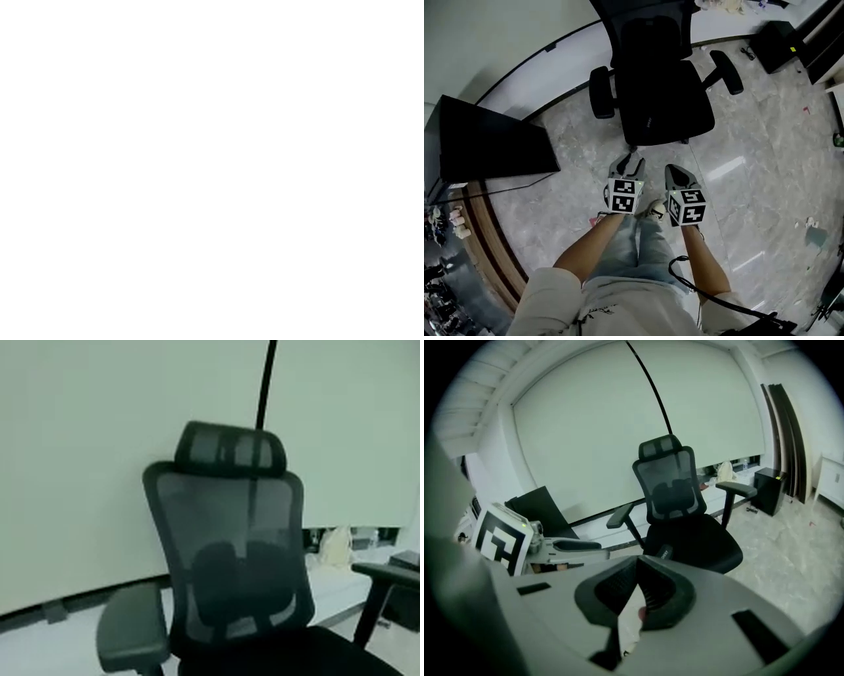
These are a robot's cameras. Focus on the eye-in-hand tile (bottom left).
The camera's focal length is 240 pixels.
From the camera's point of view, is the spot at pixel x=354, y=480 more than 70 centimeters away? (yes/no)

Yes.

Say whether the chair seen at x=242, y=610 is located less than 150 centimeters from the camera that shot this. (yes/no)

Yes.

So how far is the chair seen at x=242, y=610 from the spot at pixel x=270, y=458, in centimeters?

52.7 centimeters

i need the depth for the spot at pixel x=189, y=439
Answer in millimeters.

Roughly 820 millimeters from the viewpoint.

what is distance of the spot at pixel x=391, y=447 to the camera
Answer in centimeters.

Approximately 153.7 centimeters.

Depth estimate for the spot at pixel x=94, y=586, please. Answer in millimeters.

I'd say 907 millimeters.

